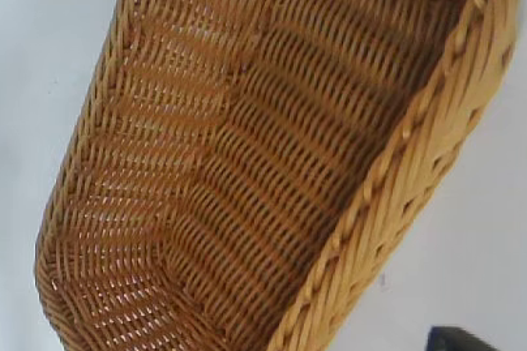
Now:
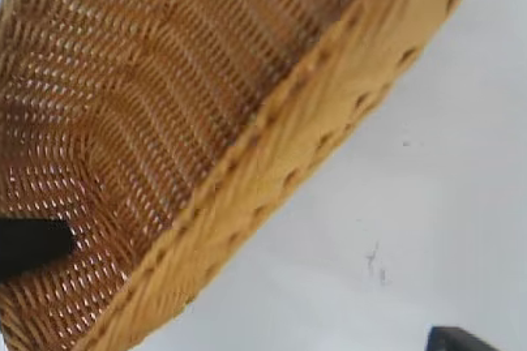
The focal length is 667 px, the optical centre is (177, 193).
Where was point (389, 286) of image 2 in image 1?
[387, 292]
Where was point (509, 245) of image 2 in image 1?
[507, 251]
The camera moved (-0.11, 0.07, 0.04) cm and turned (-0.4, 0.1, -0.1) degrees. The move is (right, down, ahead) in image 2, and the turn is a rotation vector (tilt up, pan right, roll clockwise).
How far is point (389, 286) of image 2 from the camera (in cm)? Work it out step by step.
In image 1: (387, 292)
Lens distortion: small
Without the rotation = (387, 292) rotated by (0.4, -0.1, 0.1) degrees = (385, 288)
Parallax in x = 385 - 389 = -4 px, too small to triangulate
Depth by eye ~ 31.5 cm
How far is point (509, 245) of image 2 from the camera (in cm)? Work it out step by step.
In image 1: (507, 251)
Lens distortion: small
Without the rotation = (507, 251) rotated by (0.4, -0.1, 0.1) degrees = (505, 247)
Parallax in x = 505 - 509 = -4 px, too small to triangulate
Depth by eye ~ 27.4 cm
